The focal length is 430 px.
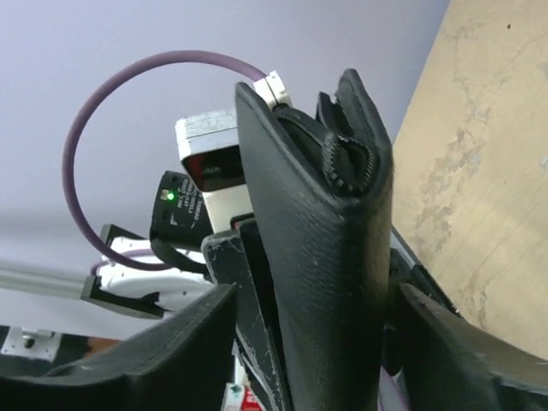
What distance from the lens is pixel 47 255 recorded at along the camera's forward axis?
780 millimetres

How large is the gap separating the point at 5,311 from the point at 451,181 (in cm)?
98.1

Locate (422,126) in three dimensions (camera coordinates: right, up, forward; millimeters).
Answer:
(223, 118, 626)

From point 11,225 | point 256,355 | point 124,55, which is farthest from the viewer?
point 11,225

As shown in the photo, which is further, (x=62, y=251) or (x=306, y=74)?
(x=62, y=251)

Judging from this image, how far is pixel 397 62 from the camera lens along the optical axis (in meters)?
0.690

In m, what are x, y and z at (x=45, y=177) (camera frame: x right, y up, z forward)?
(-0.360, 0.043, 0.722)

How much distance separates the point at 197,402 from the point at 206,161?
13.5 centimetres

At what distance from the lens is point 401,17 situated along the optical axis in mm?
662

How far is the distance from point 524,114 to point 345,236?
418 mm

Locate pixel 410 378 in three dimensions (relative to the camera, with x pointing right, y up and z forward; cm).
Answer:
(3.9, -5.0, 11.8)

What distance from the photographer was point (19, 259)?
780 mm

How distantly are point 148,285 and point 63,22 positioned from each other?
1.325ft

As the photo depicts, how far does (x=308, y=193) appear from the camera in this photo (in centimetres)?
9.1

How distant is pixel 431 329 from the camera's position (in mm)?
98

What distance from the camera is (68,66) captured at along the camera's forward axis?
2.155 feet

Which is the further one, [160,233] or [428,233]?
[428,233]

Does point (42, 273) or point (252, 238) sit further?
point (42, 273)

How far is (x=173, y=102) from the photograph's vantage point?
2.274ft

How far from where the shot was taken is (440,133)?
56.9cm

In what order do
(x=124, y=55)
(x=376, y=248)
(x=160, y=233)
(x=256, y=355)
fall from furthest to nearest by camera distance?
1. (x=124, y=55)
2. (x=160, y=233)
3. (x=256, y=355)
4. (x=376, y=248)

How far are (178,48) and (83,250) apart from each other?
384 mm

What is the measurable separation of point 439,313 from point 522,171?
36.5 cm
